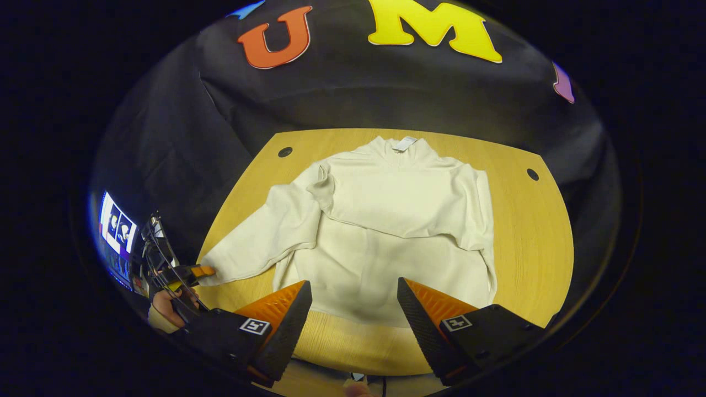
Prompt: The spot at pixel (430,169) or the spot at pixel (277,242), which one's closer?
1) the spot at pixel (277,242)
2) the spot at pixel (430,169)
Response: 1

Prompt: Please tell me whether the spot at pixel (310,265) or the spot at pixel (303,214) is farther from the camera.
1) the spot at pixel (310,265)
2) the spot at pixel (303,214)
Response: 2

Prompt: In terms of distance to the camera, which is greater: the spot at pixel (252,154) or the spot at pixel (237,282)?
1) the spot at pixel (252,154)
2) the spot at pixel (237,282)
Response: 1

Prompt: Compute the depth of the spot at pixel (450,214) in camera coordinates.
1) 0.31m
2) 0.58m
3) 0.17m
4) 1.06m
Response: 1

